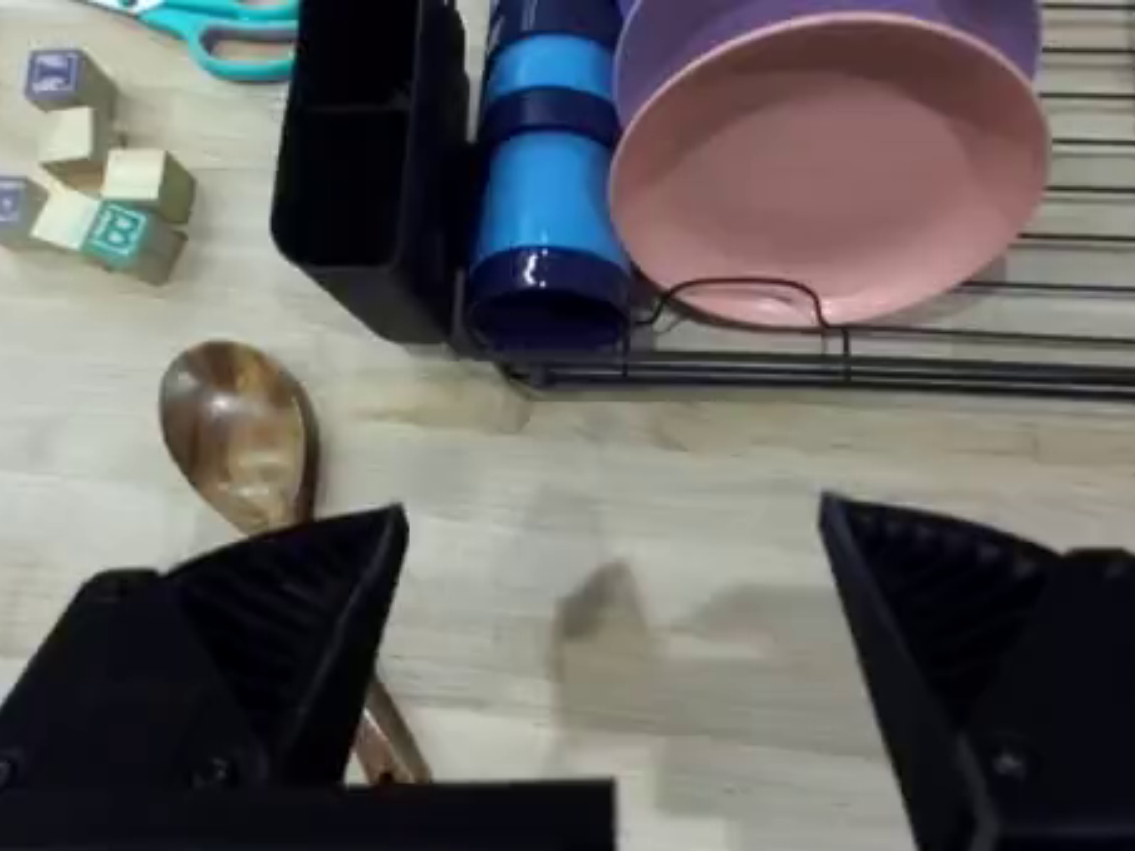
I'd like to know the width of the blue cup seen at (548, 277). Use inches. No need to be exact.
about 2 in
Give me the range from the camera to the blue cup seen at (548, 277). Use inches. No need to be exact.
about 15 in
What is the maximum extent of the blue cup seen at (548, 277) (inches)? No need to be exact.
about 5 in
